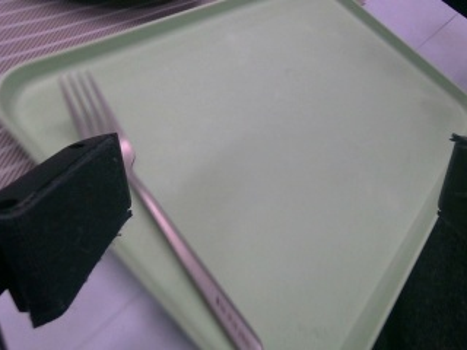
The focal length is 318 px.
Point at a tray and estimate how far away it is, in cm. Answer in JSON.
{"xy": [304, 137], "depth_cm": 25.7}
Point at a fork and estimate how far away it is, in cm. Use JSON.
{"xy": [155, 213], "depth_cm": 18.6}
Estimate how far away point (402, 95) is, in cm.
33.6
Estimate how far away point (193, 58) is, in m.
0.260
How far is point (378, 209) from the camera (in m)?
0.245
